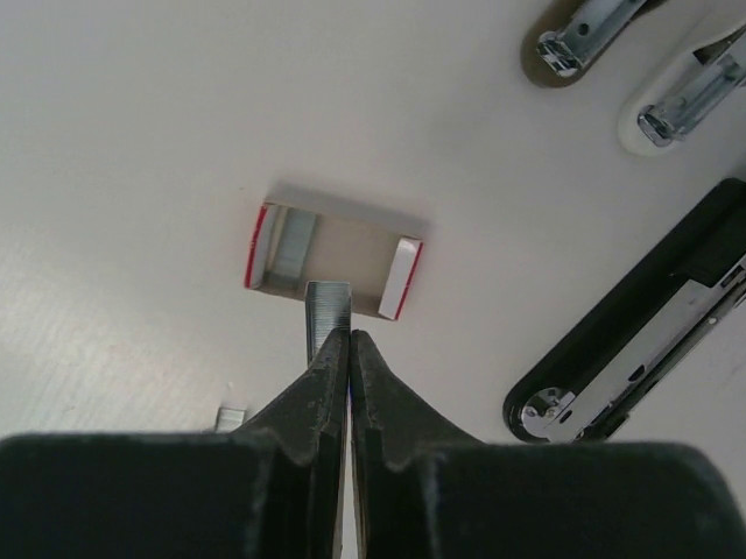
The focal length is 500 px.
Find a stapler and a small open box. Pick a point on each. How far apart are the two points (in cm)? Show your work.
Stapler: at (661, 316), depth ≈ 21.7 cm
Small open box: at (359, 247), depth ≈ 21.6 cm
Difference in the image plane ≈ 13.5 cm
Depth difference = 21.7 − 21.6 = 0.1 cm
Distance = √(difference in the image plane² + depth difference²) = √(13.5² + 0.1²) = 13.5 cm
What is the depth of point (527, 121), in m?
0.206
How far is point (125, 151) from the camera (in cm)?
19.6
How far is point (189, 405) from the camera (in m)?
0.235
